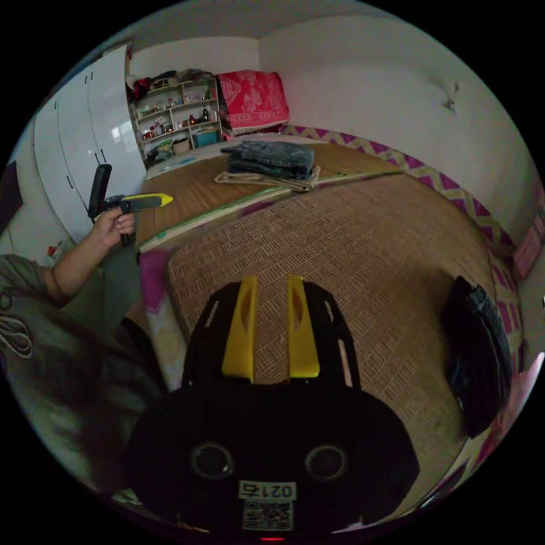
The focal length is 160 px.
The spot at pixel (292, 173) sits 55 cm from the camera.
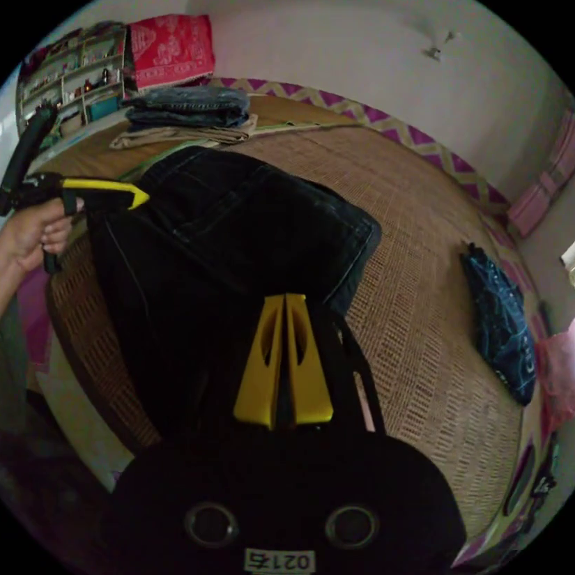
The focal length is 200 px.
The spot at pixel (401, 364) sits 20 cm from the camera.
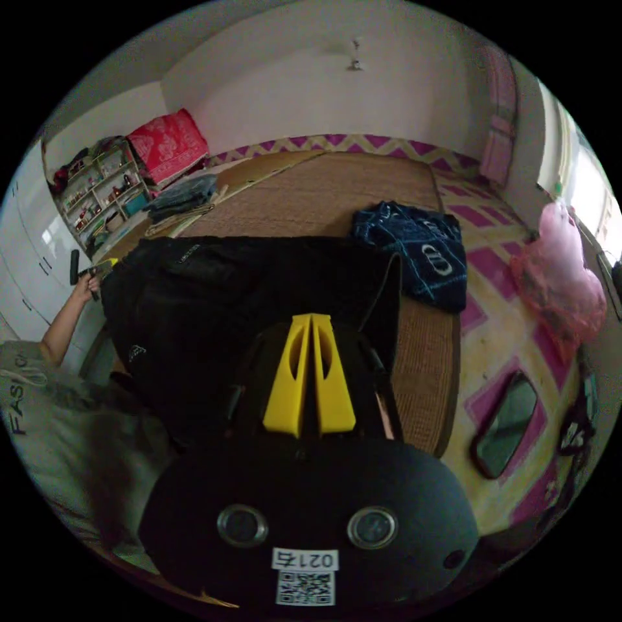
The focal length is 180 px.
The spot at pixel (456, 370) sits 24 cm from the camera.
